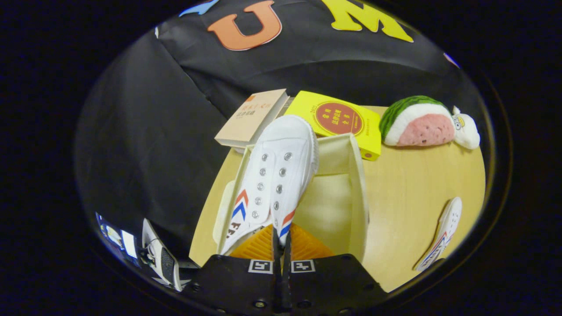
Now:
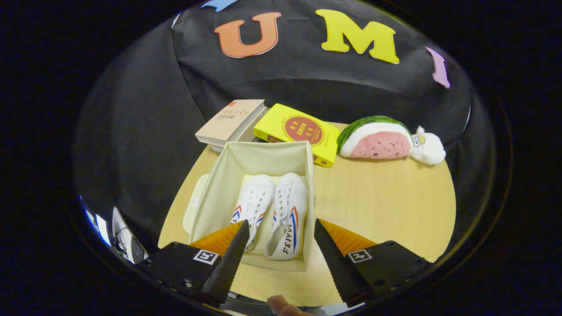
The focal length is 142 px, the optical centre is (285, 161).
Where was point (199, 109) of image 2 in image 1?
[217, 109]
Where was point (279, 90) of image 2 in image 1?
[300, 77]
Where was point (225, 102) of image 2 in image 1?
[243, 97]
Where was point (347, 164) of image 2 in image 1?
[394, 155]
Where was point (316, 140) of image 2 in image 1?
[356, 129]
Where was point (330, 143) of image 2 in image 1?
[372, 131]
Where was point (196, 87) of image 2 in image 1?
[209, 88]
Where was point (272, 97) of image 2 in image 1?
[294, 85]
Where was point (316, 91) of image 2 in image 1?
[342, 73]
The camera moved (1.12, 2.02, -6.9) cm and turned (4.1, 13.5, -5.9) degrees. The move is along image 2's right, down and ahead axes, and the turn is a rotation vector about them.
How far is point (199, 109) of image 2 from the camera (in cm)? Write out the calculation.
In image 1: (217, 109)
Lens distortion: too large to triangulate
Estimated depth ≈ 73.4 cm
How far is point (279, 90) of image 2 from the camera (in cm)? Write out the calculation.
In image 1: (300, 77)
Lens distortion: too large to triangulate
Estimated depth ≈ 56.3 cm
